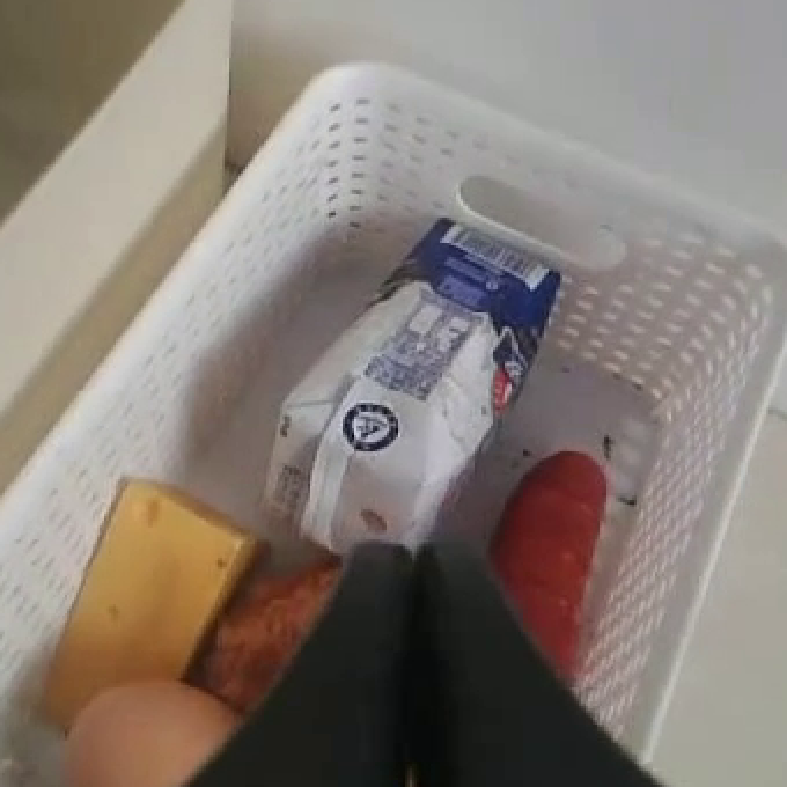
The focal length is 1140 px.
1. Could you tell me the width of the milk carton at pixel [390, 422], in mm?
48 mm
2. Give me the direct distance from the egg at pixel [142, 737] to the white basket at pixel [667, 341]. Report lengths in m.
0.186 m
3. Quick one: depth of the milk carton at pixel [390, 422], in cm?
28.4 cm
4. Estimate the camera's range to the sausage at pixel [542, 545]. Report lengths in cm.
31.4 cm
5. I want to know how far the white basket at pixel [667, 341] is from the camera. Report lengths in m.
0.348 m
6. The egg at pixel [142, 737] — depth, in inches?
10.4 in
